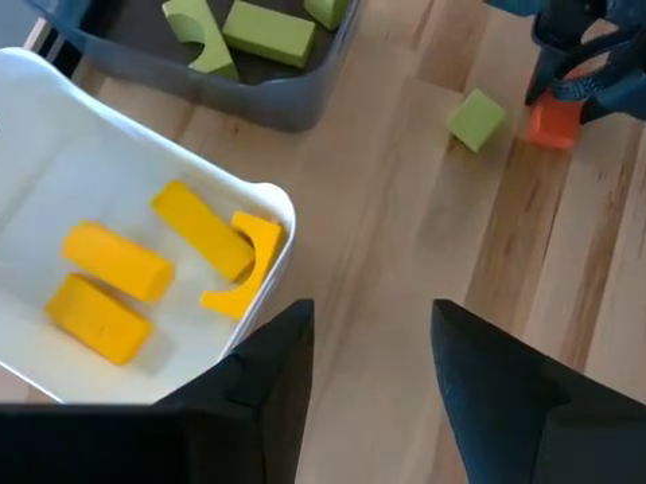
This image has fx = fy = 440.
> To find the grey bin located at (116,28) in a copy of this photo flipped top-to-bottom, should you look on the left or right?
Left
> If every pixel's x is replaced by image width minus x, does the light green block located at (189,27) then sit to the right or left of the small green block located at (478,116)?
Right
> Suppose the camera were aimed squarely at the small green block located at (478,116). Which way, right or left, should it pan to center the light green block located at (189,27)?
Left
